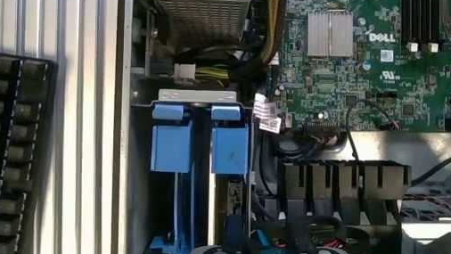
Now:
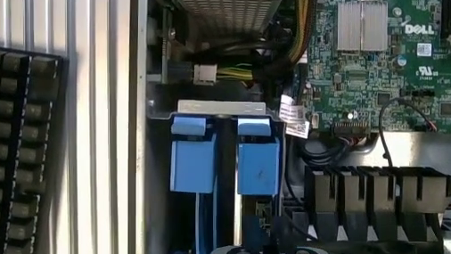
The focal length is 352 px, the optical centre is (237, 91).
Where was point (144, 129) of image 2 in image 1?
[128, 115]
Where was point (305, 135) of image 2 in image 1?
[277, 131]
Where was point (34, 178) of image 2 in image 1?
[21, 176]
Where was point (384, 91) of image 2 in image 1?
[351, 93]
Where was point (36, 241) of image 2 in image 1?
[20, 238]
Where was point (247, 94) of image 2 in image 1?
hidden
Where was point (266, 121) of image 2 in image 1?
[237, 108]
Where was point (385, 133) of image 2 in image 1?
[353, 132]
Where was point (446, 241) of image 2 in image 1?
[404, 224]
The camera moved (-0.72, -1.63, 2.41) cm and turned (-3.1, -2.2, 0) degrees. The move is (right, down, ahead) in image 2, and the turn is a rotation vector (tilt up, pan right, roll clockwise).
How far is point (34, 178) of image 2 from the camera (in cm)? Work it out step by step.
Match in image 1: (21, 176)
Lens distortion: small
With the camera's turn undone = (21, 176) rotated by (3.1, 2.2, 0) degrees = (41, 154)
Disparity in y = 154 − 178 = -24 px
Pixels from centre = 154 − 91 = 63 px
Depth = (focal length × move down − pixels from centre × move ahead) / disparity = (352 × (-1.63) − 63 × 2.41) / (-24) = (-573.76 − 151.83) / (-24) = -725.59 / (-24) = 30.2 cm
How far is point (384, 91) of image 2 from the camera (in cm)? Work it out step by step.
Match in image 1: (351, 93)
Lens distortion: small
With the camera's turn undone = (351, 93) rotated by (3.1, 2.2, 0) degrees = (366, 74)
Disparity in x = 366 − 384 = -18 px
Pixels from centre = 366 − 237 = 129 px
Depth = (focal length × move right − pixels from centre × move ahead) / disparity = (352 × (-0.72) − 129 × 2.41) / (-18) = (-253.44 − 310.89) / (-18) = -564.33 / (-18) = 31.4 cm
